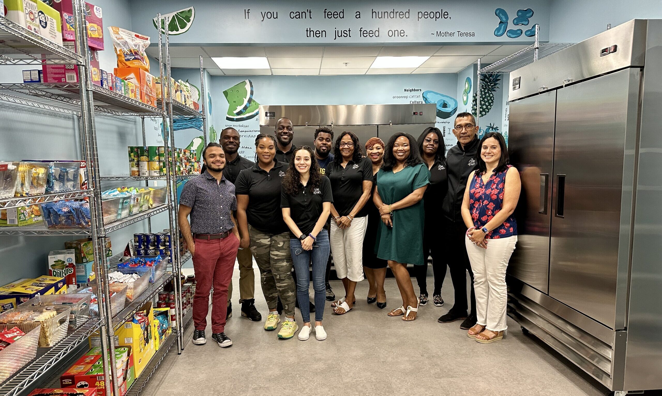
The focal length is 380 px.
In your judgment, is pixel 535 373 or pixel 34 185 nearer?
pixel 34 185

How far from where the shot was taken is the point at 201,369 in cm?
279

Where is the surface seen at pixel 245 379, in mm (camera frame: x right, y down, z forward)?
(-592, 1258, 2648)

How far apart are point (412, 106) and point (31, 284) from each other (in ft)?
17.4

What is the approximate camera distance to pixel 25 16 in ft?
5.08

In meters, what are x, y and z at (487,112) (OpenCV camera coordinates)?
(2.55, -1.39, 6.23)

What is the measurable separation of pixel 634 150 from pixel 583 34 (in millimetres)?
2625

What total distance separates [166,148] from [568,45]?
4.21 metres

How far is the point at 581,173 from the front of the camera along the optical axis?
8.21 feet

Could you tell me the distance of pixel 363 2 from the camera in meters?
4.36

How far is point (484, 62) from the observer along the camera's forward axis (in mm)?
5988

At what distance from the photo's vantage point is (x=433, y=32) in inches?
176

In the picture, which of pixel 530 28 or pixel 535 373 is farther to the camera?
pixel 530 28

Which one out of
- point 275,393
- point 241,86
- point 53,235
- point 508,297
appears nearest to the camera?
point 53,235

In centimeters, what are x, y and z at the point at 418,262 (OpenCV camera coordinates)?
(79, 58, 343)

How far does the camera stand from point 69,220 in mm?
2012

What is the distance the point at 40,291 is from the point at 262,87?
5243 mm

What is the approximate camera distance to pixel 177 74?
611 cm

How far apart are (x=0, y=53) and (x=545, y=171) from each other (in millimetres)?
3400

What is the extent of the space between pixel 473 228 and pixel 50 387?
121 inches

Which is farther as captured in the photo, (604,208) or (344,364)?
(344,364)

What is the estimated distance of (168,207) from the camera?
9.75 ft

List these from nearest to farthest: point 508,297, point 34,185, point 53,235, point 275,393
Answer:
point 34,185 → point 53,235 → point 275,393 → point 508,297
